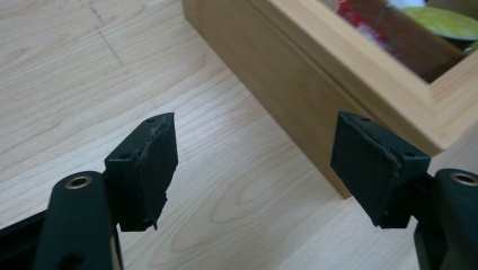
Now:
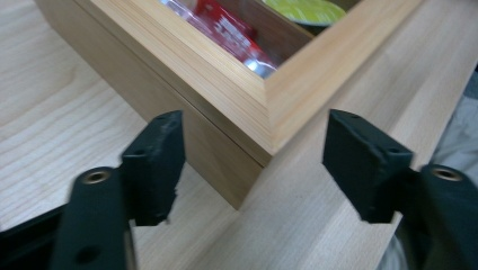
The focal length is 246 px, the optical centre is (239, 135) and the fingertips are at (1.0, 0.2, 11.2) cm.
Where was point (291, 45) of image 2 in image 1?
[428, 56]
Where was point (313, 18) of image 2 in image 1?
[456, 32]
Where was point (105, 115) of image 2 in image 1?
[231, 98]
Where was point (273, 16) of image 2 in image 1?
[415, 27]
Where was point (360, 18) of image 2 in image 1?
out of view
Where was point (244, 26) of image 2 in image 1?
[380, 34]
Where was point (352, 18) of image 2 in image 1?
out of view
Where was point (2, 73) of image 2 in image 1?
[152, 55]
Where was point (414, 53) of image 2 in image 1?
out of view
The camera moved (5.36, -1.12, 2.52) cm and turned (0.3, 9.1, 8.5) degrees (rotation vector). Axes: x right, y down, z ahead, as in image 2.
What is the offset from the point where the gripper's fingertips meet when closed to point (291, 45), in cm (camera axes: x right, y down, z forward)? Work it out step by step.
Same point in image 1: (428, 56)
Lens distortion: small
Corrected for the turn = (428, 56) rotated by (-0.3, -9.1, -8.5) degrees = (360, 43)
Shift in x = 360 - 291 = 69 px
Pixels from centre = 360 - 239 = 121 px
Depth = (focal length × move right - pixels from centre × move ahead) / shift = (246 × 5.36 - 121 × 2.52) / 69 = (1318.56 - 304.92) / 69 = 1013.64 / 69 = 14.7 cm
Right of the camera = (x - centre x) × depth / focal length = (291 - 239) × 14.7 / 246 = 3.1 cm
Down from the camera = (y - centre y) × depth / focal length = (45 - 135) × 14.7 / 246 = -5.4 cm
Offset = (right, down, depth) - fingertips = (3.1, -5.4, 14.7) - (1.0, 0.2, 11.2) = (2.1, -5.6, 3.5) cm
Between the fingers? no
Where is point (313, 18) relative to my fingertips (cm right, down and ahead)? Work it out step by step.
Same point in image 1: (456, 32)
Lens distortion: small
Corrected for the turn = (456, 32) rotated by (-0.3, -9.1, -8.5) degrees = (380, 20)
Shift in x = 380 - 313 = 67 px
Pixels from centre = 380 - 239 = 141 px
Depth = (focal length × move right - pixels from centre × move ahead) / shift = (246 × 5.36 - 141 × 2.52) / 67 = (1318.56 - 355.32) / 67 = 963.24 / 67 = 14.4 cm
Right of the camera = (x - centre x) × depth / focal length = (313 - 239) × 14.4 / 246 = 4.3 cm
Down from the camera = (y - centre y) × depth / focal length = (18 - 135) × 14.4 / 246 = -6.8 cm
Offset = (right, down, depth) - fingertips = (4.3, -6.8, 14.4) - (1.0, 0.2, 11.2) = (3.3, -7.0, 3.2) cm
Between the fingers? no
